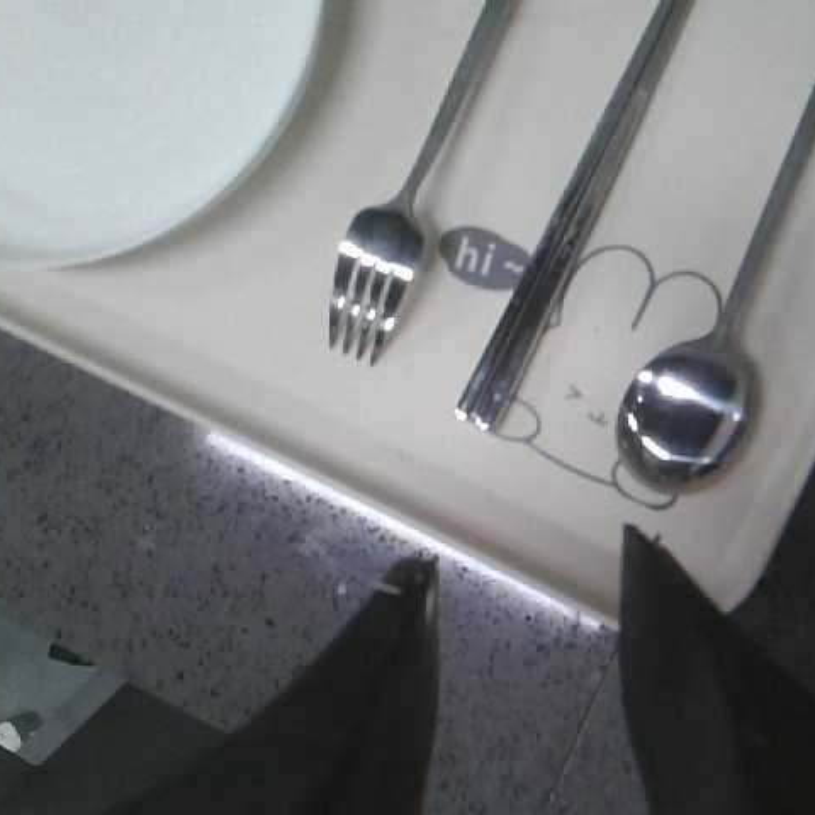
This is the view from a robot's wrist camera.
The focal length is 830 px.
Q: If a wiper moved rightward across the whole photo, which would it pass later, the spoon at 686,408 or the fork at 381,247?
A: the spoon
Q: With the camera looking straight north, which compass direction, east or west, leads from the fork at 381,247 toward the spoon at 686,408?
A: east
